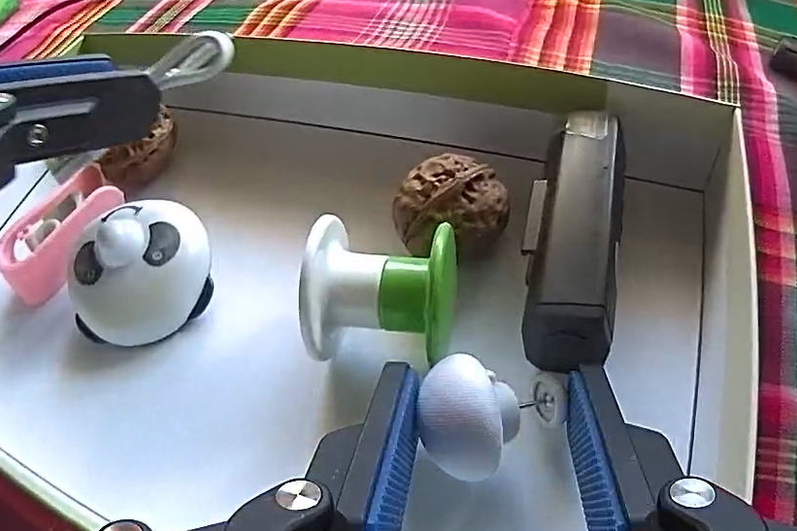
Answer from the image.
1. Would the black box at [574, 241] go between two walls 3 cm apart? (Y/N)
Y
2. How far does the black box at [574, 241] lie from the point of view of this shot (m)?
Approximately 0.133 m
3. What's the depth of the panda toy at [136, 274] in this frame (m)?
Approximately 0.137 m
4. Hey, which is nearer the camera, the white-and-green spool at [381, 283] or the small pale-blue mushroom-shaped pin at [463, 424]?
The small pale-blue mushroom-shaped pin
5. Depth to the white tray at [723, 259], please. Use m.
Approximately 0.140 m
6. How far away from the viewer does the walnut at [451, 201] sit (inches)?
Approximately 5.8 in
